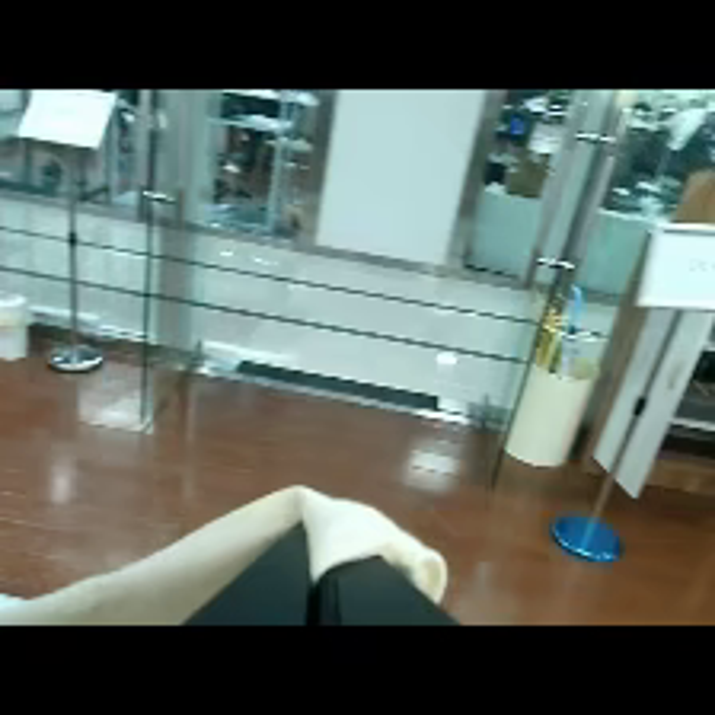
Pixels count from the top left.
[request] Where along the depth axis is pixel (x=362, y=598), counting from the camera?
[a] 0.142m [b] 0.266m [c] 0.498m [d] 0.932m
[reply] a
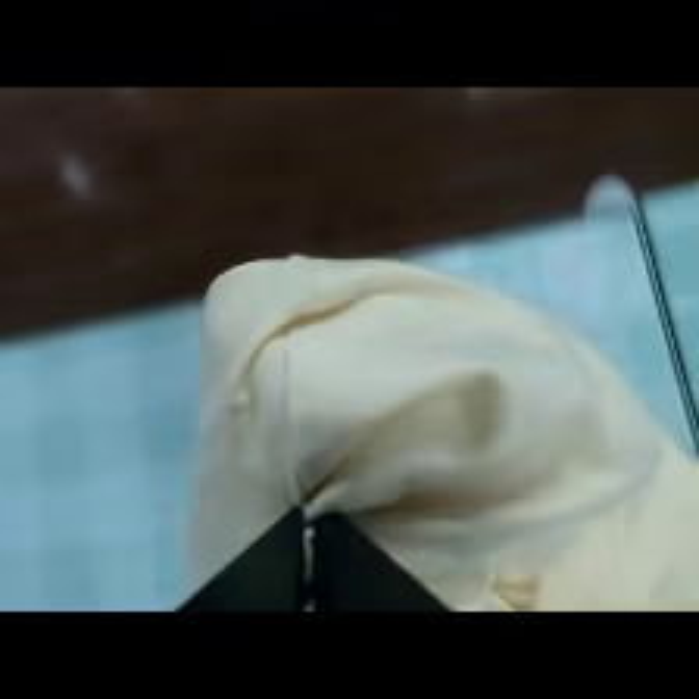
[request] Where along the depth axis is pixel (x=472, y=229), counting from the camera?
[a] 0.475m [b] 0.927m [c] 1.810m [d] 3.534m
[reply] a
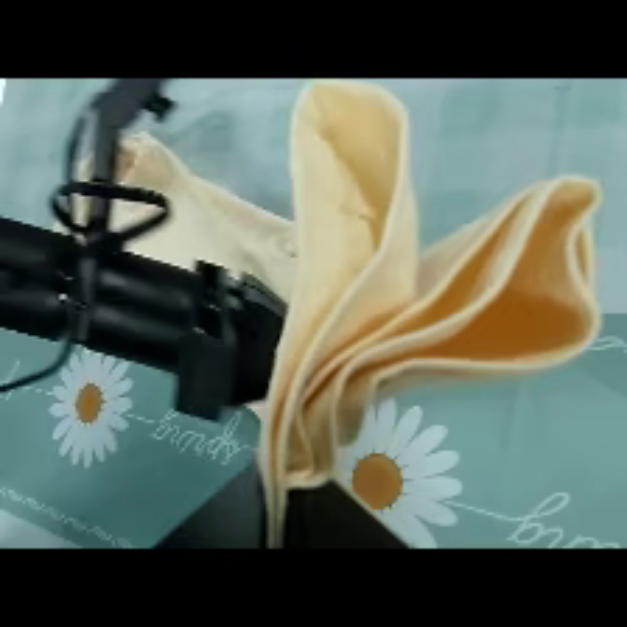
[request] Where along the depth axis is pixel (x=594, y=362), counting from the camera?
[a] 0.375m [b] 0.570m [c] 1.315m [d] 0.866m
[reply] a
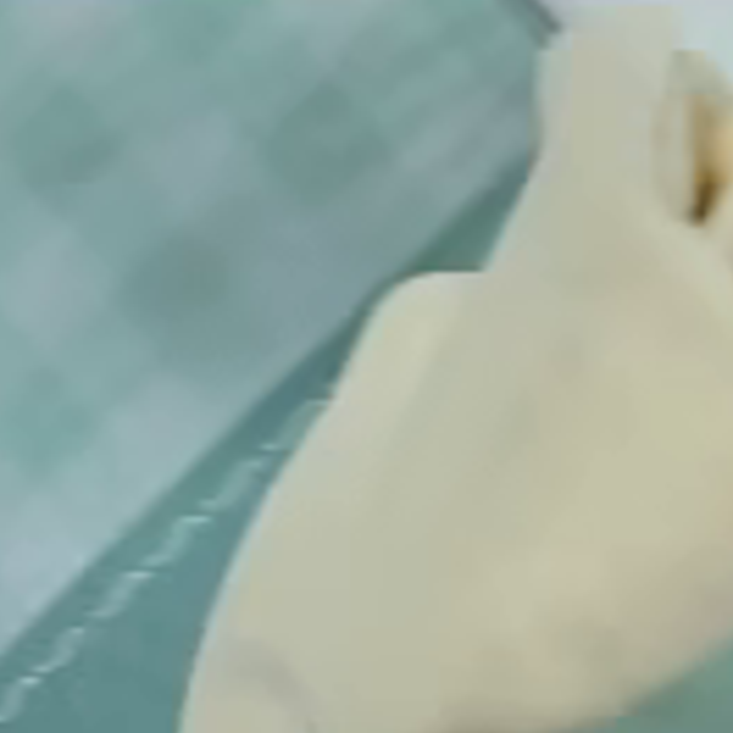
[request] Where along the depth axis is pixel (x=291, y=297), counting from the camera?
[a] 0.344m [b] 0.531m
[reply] b
